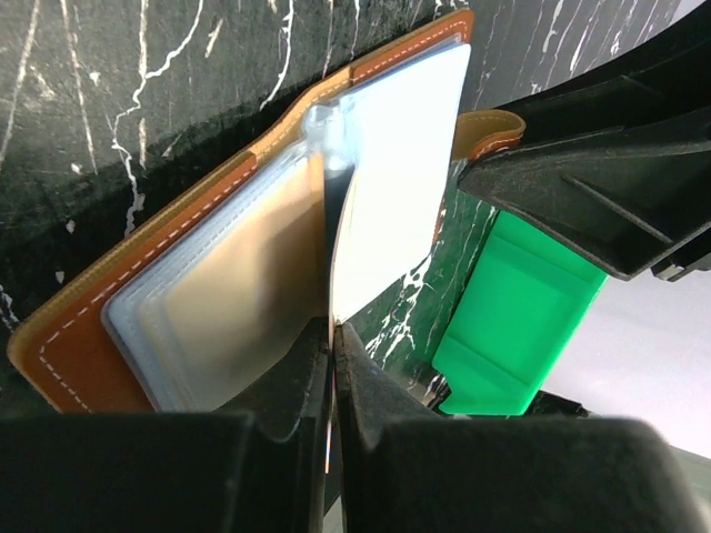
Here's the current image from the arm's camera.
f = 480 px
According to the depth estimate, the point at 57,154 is 0.078 m from the camera.
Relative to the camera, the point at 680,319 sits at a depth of 0.703 m.
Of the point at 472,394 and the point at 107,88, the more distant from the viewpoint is the point at 472,394.
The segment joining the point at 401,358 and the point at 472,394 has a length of 0.092 m.
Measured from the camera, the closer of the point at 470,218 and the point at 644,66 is the point at 644,66.
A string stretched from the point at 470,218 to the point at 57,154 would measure 0.242 m.
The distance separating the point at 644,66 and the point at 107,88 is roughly 0.185 m.
